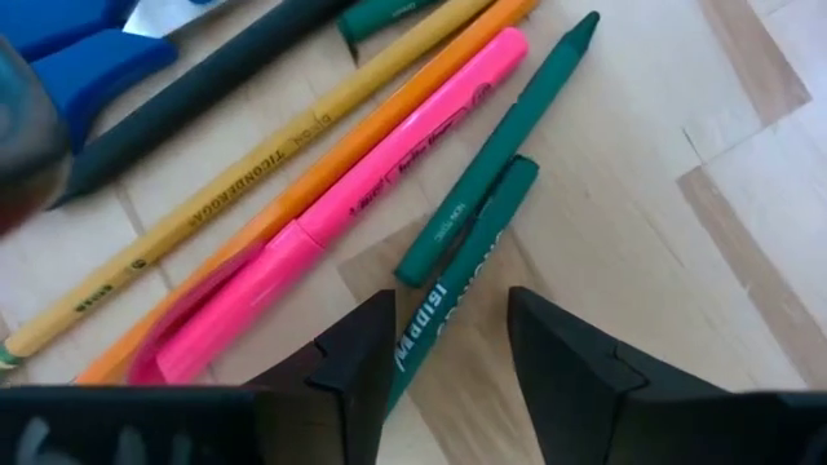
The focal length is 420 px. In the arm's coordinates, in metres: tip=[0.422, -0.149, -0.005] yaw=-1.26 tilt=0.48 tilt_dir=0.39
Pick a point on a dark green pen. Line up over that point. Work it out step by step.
Dark green pen: at (455, 287)
Where the gripper would land: (455, 309)
Gap right in the picture ≈ 0.000 m
Gap up in the picture ≈ 0.005 m
Picture right, in the arm's axes = (cos(yaw), sin(yaw)) = (cos(-1.26), sin(-1.26)) = (0.306, -0.952)
Picture up, in the arm's axes = (-sin(yaw), cos(yaw)) = (0.952, 0.306)
Move = gap right × picture right + gap up × picture up = 0.000 × (0.306, -0.952) + 0.005 × (0.952, 0.306) = (0.005, 0.002) m
New position = tip + move = (0.422, -0.149) + (0.005, 0.002) = (0.427, -0.147) m
Length of the move = √(0.005² + 0.002²) = 0.005 m
Lined up before moving (within 0.02 m)? 0.005 < 0.02, so yes
